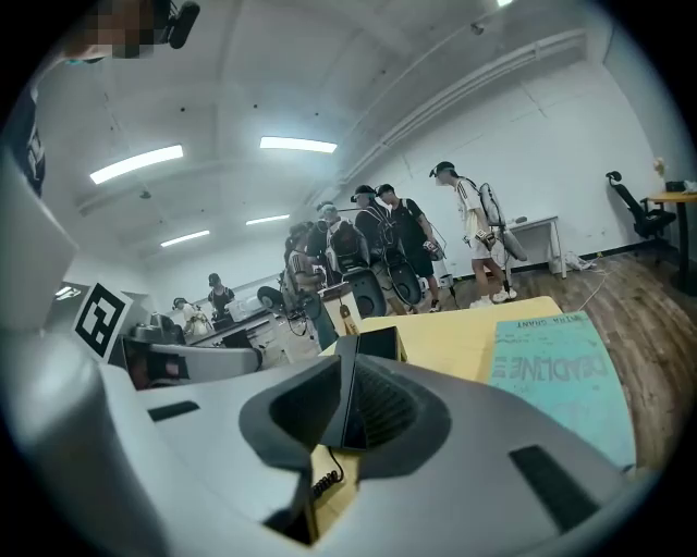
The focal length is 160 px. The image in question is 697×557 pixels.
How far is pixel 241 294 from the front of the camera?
411.2cm

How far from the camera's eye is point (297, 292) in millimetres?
1604

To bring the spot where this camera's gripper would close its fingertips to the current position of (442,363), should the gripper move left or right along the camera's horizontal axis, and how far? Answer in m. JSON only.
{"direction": "right", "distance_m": 0.185}

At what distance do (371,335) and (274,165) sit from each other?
3832mm

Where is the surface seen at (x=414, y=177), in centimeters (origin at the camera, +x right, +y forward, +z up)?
(123.6, 270.8, 185.2)

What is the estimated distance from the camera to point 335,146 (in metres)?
2.29

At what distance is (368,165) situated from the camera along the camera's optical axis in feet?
11.03

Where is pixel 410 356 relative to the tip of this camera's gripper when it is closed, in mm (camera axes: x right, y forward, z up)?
(143, 225, -125)

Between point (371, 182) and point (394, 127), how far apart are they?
1376mm

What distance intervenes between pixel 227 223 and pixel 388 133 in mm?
4603

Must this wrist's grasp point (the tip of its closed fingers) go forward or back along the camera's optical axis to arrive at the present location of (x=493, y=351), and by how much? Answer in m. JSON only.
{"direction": "forward", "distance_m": 0.086}

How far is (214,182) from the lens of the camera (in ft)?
8.52

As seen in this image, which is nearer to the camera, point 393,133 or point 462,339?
point 462,339

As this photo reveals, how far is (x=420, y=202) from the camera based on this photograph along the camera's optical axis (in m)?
2.78

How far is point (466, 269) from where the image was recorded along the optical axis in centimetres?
245.4

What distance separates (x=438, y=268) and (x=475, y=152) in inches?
77.59

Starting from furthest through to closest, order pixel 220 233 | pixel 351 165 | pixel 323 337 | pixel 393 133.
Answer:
pixel 220 233 → pixel 351 165 → pixel 393 133 → pixel 323 337

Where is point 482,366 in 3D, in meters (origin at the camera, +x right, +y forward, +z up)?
(0.226, 0.211, -0.151)

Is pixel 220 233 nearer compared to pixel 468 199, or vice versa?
pixel 468 199

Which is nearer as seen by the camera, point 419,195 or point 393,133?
point 393,133

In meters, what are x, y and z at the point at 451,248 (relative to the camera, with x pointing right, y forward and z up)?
(1.787, 2.574, 0.481)

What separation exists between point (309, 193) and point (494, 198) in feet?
13.10

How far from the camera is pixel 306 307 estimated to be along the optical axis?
161.3 centimetres

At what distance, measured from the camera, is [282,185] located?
11.452ft

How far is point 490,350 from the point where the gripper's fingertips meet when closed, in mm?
305

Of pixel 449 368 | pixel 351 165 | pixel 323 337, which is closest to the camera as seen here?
pixel 449 368

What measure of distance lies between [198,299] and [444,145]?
6.41 metres
